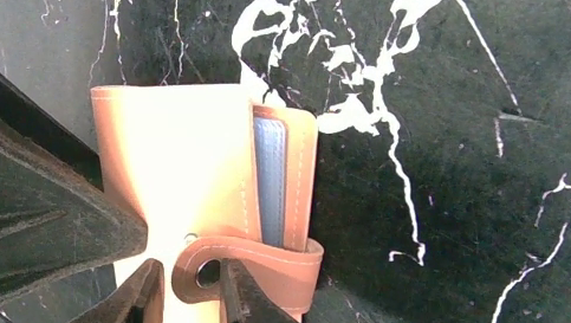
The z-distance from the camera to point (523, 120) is 13.2 cm.
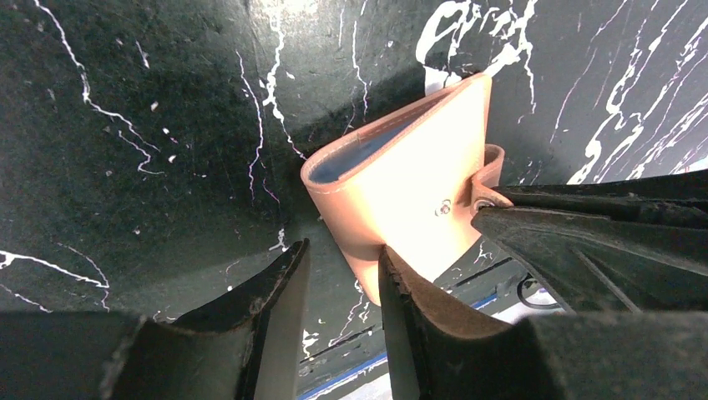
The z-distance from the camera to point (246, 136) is 10.9 cm.
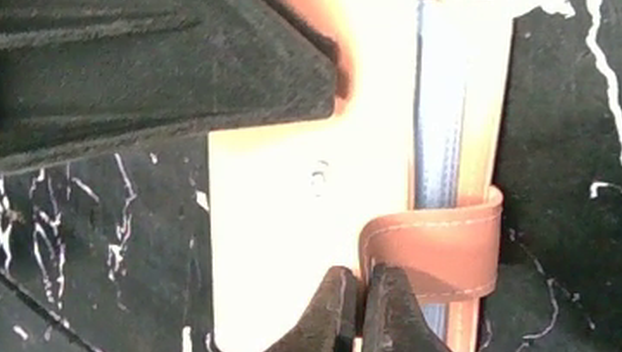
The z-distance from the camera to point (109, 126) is 15.1 cm.
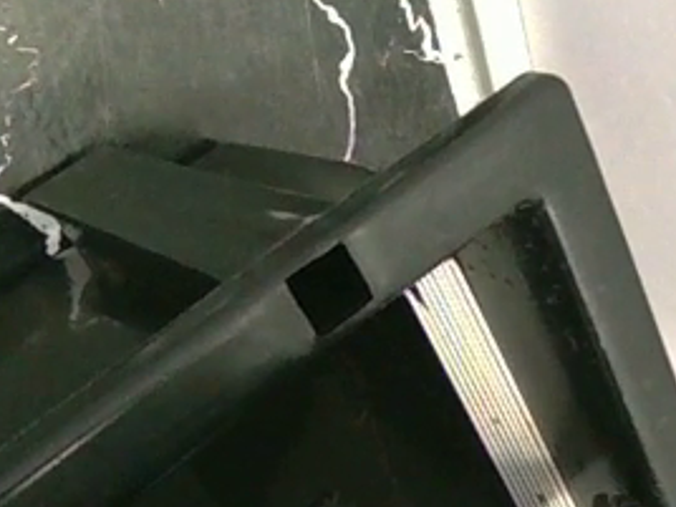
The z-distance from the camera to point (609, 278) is 13.4 cm.
